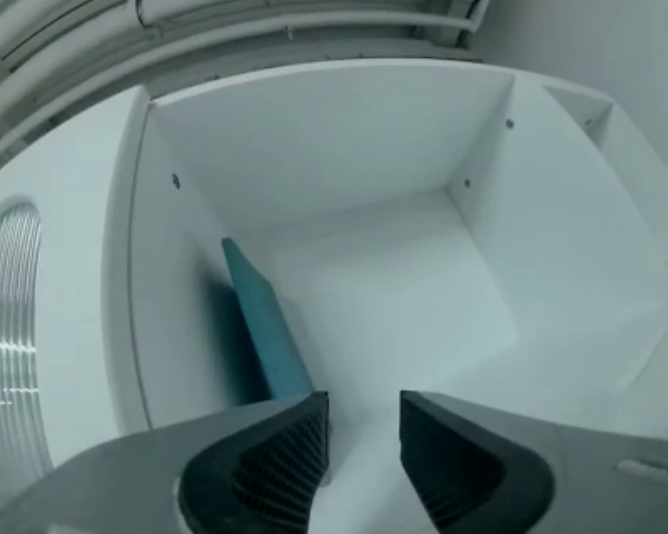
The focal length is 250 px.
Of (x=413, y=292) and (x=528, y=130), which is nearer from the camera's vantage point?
(x=528, y=130)

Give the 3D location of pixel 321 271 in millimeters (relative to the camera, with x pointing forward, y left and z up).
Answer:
(373, 19, -6)

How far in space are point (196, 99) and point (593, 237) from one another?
417 mm

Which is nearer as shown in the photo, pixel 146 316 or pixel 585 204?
pixel 146 316

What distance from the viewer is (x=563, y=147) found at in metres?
0.200

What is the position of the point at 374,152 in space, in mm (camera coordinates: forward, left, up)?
(303, -49, 147)

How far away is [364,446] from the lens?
287 millimetres

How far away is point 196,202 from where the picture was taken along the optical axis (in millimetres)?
256

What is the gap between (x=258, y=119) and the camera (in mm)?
217

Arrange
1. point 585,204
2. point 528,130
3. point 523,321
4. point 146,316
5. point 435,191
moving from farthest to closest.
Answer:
point 435,191 > point 523,321 > point 528,130 > point 585,204 > point 146,316

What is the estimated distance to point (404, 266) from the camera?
0.378 meters

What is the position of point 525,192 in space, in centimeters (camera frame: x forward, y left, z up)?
(27.2, -25.2, 10.3)

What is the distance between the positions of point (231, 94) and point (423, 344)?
0.366m

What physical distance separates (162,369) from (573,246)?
398 millimetres

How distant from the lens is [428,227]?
1.323 feet

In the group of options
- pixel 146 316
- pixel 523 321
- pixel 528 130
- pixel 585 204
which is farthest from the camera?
pixel 523 321

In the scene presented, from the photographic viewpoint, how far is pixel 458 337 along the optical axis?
0.338 metres

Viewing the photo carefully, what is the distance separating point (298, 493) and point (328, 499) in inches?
10.87

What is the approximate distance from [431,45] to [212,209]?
111.0 centimetres

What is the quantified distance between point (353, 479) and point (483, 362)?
25.0 centimetres

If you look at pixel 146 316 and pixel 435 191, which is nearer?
pixel 146 316

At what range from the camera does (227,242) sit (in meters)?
0.217

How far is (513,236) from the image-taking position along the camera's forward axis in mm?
313
